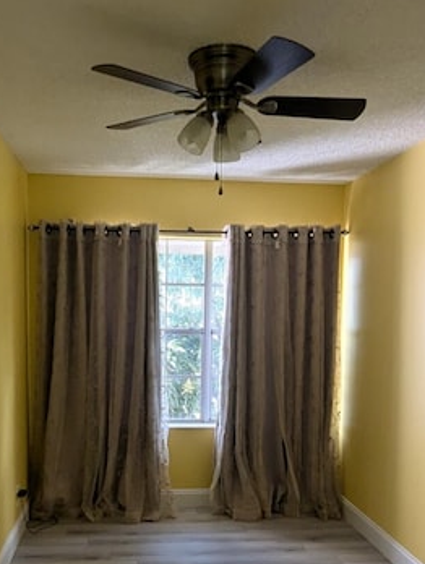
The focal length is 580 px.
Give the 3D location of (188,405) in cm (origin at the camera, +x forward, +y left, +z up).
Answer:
(447, 19, -100)

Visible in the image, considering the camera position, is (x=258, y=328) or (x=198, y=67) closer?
(x=198, y=67)

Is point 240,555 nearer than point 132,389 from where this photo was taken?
Yes

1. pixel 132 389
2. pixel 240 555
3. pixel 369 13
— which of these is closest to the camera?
pixel 369 13

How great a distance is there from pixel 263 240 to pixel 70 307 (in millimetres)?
1459

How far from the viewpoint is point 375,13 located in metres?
2.02

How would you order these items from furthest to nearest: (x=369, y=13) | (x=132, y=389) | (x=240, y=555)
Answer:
(x=132, y=389)
(x=240, y=555)
(x=369, y=13)

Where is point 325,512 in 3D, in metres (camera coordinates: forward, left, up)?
(4.13, -0.82, -1.72)

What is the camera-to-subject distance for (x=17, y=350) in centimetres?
373

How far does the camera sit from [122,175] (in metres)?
4.30

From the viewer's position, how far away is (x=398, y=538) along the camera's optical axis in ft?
11.1

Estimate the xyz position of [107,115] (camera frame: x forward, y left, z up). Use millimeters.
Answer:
(2938, 514, 771)

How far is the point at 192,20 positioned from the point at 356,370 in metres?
2.78

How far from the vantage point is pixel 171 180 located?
440 centimetres

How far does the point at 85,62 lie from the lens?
7.68ft

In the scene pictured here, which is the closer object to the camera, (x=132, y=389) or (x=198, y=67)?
(x=198, y=67)

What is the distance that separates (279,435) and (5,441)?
6.38 feet

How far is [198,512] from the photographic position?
13.6ft

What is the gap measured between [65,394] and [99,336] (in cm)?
48

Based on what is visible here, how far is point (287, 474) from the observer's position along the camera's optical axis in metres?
4.18

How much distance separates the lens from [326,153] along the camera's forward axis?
364 cm

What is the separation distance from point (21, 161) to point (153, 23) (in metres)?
2.13

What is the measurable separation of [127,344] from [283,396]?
1.18 meters
